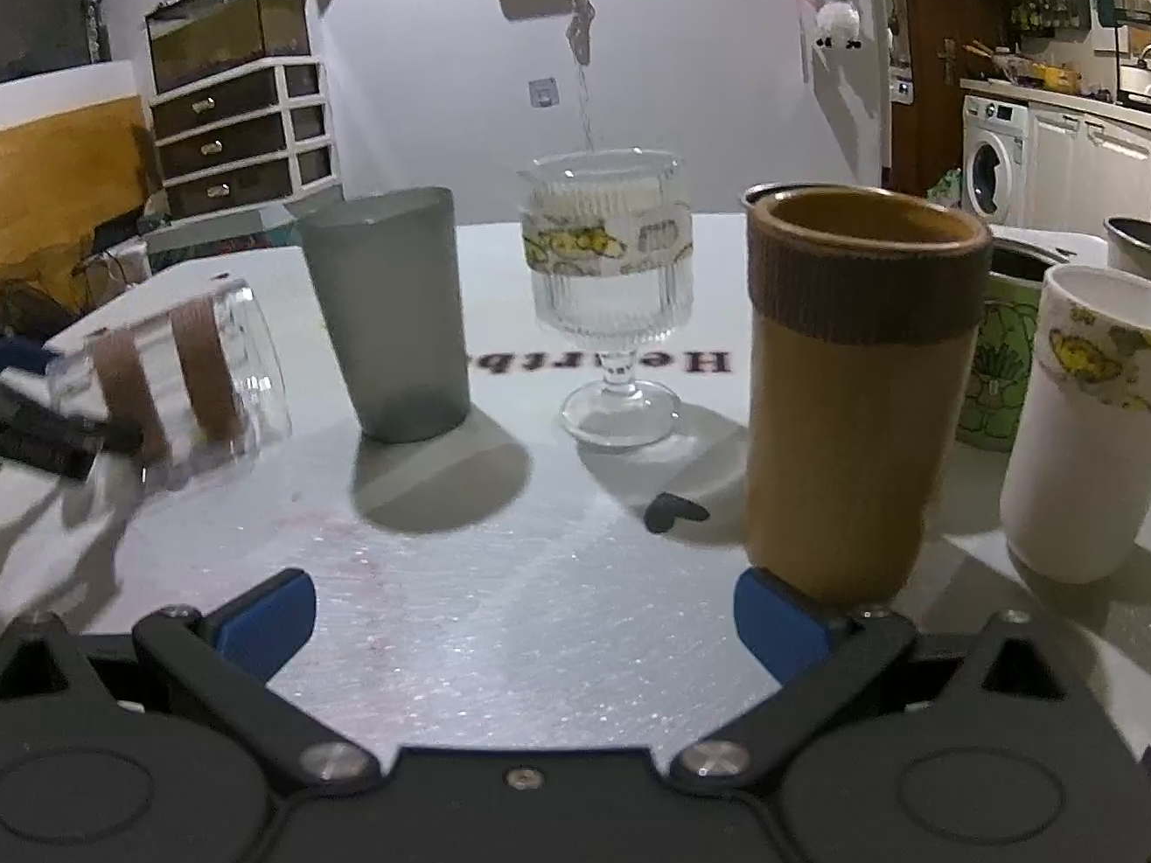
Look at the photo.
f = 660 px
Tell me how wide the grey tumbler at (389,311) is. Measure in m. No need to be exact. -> It measures about 0.06 m.
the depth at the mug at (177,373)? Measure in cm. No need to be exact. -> Somewhere near 27 cm.
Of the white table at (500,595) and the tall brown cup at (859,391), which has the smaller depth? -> The tall brown cup, it seems.
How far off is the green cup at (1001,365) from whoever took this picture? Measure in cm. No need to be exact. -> The green cup at (1001,365) sits about 22 cm away.
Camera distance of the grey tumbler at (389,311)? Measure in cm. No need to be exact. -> Estimated at 27 cm.
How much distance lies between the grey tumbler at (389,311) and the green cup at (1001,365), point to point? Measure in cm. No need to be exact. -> approx 26 cm
